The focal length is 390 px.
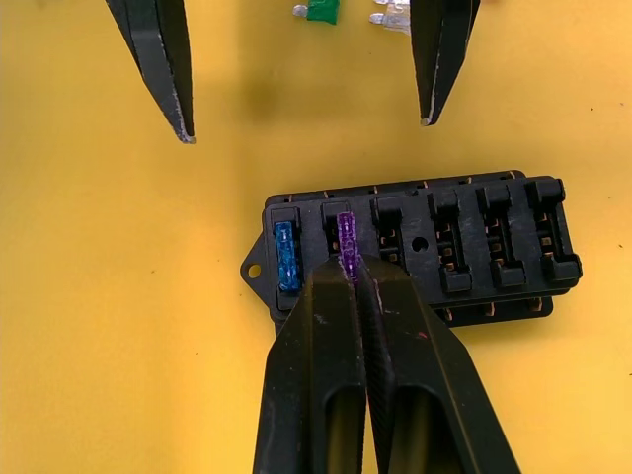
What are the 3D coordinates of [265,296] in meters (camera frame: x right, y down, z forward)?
(-0.017, 0.020, 0.126)

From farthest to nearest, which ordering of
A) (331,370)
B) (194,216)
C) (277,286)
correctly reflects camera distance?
1. (194,216)
2. (277,286)
3. (331,370)

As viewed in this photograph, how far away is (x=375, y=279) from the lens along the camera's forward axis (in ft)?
0.27

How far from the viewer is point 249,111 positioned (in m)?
0.15

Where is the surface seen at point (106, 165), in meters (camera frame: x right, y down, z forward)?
(-0.077, -0.026, 0.139)

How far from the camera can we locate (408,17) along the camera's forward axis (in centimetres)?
15.6

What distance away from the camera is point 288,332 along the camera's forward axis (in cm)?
6.8

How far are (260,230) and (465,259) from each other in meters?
0.07

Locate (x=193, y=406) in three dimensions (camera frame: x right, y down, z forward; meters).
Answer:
(-0.041, 0.056, 0.125)

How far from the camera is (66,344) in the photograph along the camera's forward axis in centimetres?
12.8

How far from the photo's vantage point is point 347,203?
115 mm

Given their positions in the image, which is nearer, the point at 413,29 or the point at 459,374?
the point at 459,374

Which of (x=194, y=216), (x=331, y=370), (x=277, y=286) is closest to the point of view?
(x=331, y=370)

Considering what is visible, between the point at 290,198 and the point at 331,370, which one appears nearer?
the point at 331,370

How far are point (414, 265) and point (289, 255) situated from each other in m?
0.04

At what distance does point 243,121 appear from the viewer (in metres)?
0.14

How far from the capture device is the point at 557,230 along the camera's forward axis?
0.375 feet

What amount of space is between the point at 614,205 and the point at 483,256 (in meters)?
0.07

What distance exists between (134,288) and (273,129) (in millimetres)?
75

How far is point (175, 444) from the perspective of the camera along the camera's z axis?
0.12 metres

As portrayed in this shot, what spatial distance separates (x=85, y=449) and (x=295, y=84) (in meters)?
0.15

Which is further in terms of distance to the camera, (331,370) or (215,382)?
(215,382)

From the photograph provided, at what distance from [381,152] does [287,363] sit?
10.1 centimetres
